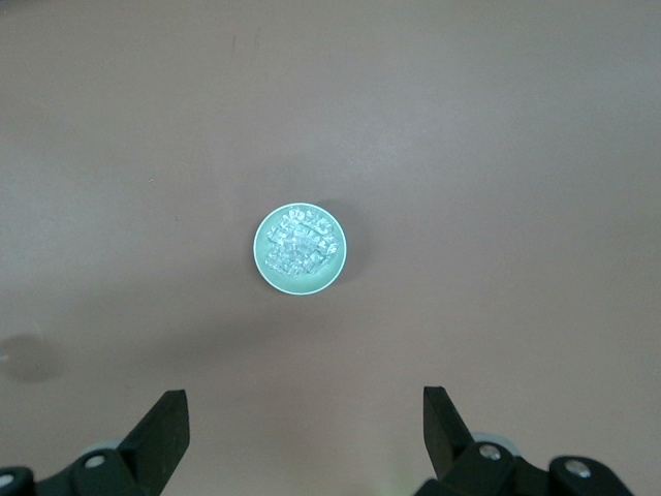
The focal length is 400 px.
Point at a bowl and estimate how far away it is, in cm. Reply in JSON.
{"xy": [258, 249], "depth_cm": 58.4}
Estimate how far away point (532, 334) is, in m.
0.660
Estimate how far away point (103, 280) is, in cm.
63.3
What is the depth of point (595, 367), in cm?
67.1
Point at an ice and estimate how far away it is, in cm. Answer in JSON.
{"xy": [300, 249], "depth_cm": 60.4}
